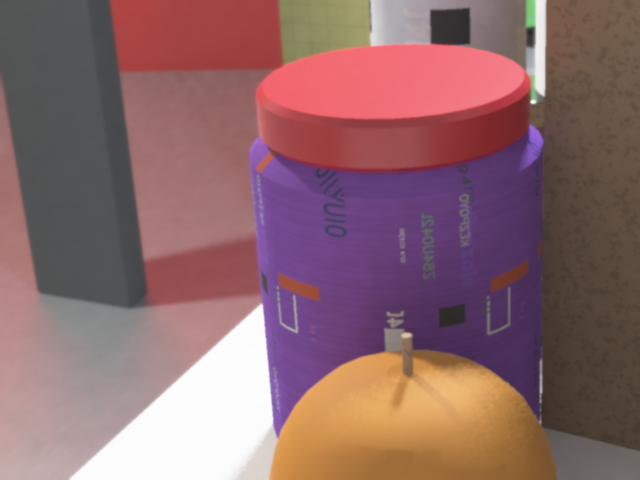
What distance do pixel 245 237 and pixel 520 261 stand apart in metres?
2.21

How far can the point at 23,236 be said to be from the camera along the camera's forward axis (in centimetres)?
261.9

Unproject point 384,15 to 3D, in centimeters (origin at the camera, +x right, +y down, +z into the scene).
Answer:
(2.7, -9.3, 51.0)

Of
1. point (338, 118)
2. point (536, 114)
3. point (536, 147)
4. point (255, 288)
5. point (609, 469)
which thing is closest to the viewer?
point (338, 118)

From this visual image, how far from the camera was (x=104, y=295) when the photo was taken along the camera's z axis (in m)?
2.28

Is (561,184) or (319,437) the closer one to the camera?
(319,437)

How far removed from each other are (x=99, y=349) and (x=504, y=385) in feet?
6.17

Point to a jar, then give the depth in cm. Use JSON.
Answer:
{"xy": [398, 213], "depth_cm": 32.3}

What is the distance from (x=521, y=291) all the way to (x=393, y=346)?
0.04 m

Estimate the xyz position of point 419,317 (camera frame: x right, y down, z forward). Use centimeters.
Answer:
(2.7, 2.1, 33.5)

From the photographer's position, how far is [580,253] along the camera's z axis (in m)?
0.36

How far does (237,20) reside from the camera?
12.032ft

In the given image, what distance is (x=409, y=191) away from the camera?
32.2cm

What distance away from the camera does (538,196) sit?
34.9 centimetres

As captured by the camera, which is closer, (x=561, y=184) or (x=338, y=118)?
(x=338, y=118)

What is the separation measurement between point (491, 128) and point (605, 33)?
0.138ft

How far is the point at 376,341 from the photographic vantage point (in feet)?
1.11

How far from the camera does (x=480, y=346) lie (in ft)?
1.13
